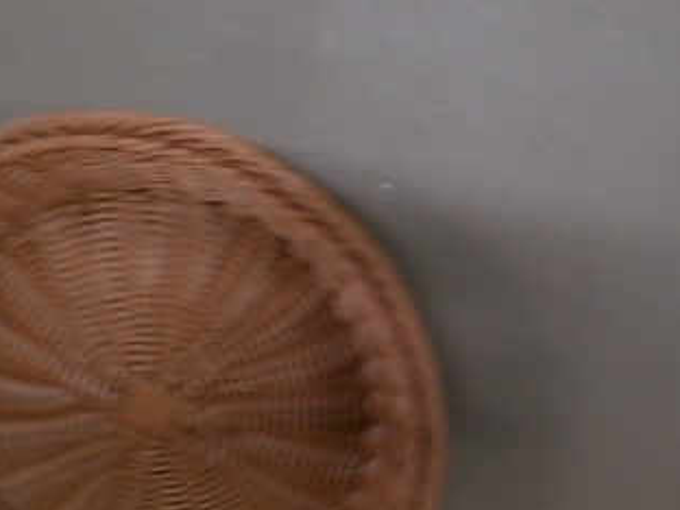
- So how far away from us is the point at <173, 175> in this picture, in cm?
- The z-distance from the camera to the point at <173, 175> is 39.1 cm.
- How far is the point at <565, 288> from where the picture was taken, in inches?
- In this image, the depth of the point at <565, 288> is roughly 16.4 in.
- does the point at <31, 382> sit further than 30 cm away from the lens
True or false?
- True.
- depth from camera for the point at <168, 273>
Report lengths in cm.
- The estimated depth of the point at <168, 273> from the camera is 42.3 cm.
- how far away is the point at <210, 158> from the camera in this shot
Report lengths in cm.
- Looking through the camera, the point at <210, 158> is about 36.4 cm away.
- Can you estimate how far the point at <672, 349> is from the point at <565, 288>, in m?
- The vector from the point at <565, 288> to the point at <672, 349> has a length of 0.063 m.
